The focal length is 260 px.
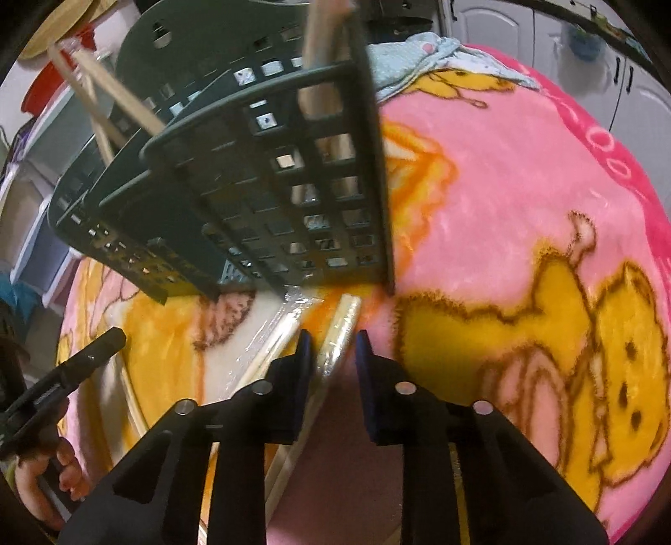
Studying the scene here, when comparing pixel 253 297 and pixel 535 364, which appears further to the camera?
pixel 253 297

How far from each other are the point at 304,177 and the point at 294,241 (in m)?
0.04

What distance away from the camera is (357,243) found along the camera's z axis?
0.10m

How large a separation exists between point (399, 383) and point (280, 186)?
0.240ft

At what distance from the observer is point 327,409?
0.11 metres

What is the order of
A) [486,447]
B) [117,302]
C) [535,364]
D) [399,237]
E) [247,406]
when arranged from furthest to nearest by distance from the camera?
[117,302] → [399,237] → [535,364] → [247,406] → [486,447]

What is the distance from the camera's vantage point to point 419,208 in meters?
0.14

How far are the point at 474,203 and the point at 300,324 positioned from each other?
124 millimetres

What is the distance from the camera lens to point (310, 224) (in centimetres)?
9.1

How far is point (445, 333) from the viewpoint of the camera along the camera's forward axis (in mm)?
110

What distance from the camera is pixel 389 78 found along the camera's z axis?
0.21 meters

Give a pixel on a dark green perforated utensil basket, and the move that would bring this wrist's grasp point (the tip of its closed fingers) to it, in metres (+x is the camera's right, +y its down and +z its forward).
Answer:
[273,188], offset (-0.019, -0.062, -0.057)

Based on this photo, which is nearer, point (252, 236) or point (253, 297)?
point (252, 236)

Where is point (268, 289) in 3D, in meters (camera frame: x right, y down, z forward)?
(-0.037, 0.008, 0.145)

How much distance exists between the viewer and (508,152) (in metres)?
0.15

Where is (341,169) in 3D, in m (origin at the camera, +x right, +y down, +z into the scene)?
(0.002, -0.028, 0.064)

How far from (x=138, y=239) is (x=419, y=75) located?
32.5 centimetres

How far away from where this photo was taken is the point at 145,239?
96 mm
